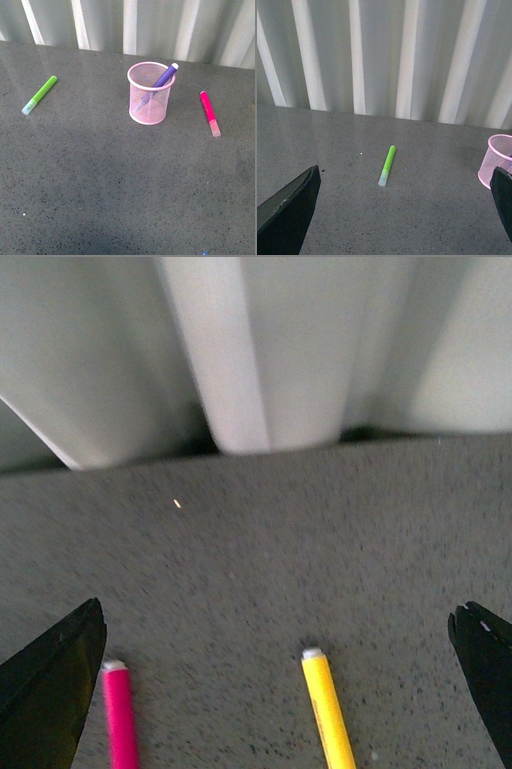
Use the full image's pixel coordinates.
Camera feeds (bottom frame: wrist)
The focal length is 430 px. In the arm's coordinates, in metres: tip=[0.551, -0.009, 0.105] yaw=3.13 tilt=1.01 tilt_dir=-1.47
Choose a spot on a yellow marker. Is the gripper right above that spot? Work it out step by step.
Yellow marker: at (325, 712)
Where the gripper would land: (298, 691)
Offset right in the image: about 0.016 m
Offset up in the image: about -0.012 m
Image right, in the arm's axes = (cos(yaw), sin(yaw)) = (cos(3.13), sin(3.13)) = (-1.000, 0.012)
Image up, in the arm's axes = (-sin(yaw), cos(yaw)) = (-0.012, -1.000)
Move = offset right * image right + offset up * image up = 0.016 * (-1.000, 0.012) + (-0.012) * (-0.012, -1.000) = (-0.016, 0.012) m
New position = tip + move = (0.551, -0.009) + (-0.016, 0.012) = (0.535, 0.003) m
Distance to move = sqrt((-0.016)^2 + 0.012^2) = 0.02000 m
Lined up (within 0.02 m)? 0.02000 >= 0.02, so no
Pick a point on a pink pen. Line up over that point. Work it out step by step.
Pink pen: at (120, 716)
Where the gripper would land: (298, 691)
Offset right in the image: about -0.111 m
Offset up in the image: about -0.015 m
Image right, in the arm's axes = (cos(yaw), sin(yaw)) = (cos(3.13), sin(3.13)) = (-1.000, 0.012)
Image up, in the arm's axes = (-sin(yaw), cos(yaw)) = (-0.012, -1.000)
Move = offset right * image right + offset up * image up = -0.111 * (-1.000, 0.012) + (-0.015) * (-0.012, -1.000) = (0.111, 0.014) m
New position = tip + move = (0.551, -0.009) + (0.111, 0.014) = (0.662, 0.005) m
Distance to move = sqrt(0.111^2 + 0.014^2) = 0.112 m
Lined up already (within 0.02 m)? 0.112 >= 0.02, so no
